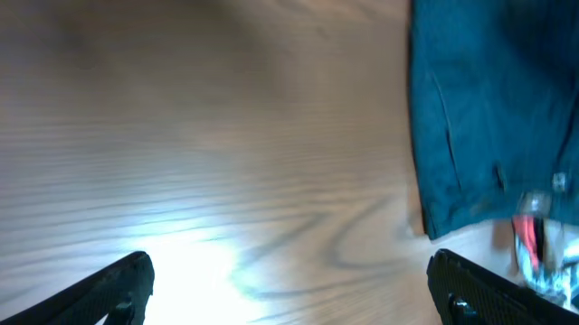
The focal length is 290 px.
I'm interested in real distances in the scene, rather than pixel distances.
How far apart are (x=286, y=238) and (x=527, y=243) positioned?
0.40 meters

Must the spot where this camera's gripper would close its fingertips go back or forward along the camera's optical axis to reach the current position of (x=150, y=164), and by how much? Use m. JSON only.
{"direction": "forward", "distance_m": 0.106}

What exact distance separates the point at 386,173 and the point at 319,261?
0.370 feet

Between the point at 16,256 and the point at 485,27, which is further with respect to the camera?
the point at 485,27

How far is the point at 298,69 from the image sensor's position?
0.24 metres

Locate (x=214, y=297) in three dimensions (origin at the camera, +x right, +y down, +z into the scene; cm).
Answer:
(-6.2, 10.8, 23.4)

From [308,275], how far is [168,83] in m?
0.20

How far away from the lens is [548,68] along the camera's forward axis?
15.22 inches

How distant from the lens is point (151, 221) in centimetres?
20.6

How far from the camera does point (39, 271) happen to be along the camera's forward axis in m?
0.18

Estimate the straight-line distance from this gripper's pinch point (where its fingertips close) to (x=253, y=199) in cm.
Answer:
14.8

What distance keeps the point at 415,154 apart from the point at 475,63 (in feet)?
0.46

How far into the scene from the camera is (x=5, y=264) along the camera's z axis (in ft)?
0.56

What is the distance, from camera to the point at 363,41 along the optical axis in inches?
10.69

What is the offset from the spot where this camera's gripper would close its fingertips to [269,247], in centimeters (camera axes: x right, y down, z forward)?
(-1.8, 3.9, 15.6)

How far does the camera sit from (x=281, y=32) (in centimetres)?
23.4

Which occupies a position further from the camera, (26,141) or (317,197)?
(317,197)

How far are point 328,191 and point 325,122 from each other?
0.06 meters

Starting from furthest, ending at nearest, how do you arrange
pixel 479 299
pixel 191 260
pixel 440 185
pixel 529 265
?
1. pixel 529 265
2. pixel 440 185
3. pixel 191 260
4. pixel 479 299

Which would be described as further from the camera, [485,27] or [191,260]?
[485,27]

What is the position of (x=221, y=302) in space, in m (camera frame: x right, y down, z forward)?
(-0.057, 0.114, 0.237)

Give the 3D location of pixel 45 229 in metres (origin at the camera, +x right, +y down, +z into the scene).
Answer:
(-0.151, 0.041, 0.178)

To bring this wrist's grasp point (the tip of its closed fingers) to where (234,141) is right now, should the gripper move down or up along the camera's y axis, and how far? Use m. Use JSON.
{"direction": "up", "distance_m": 0.051}

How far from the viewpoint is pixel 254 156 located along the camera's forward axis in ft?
0.77

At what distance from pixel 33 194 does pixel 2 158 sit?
25 mm

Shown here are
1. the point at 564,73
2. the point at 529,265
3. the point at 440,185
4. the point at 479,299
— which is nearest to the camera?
the point at 479,299

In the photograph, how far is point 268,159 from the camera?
241mm
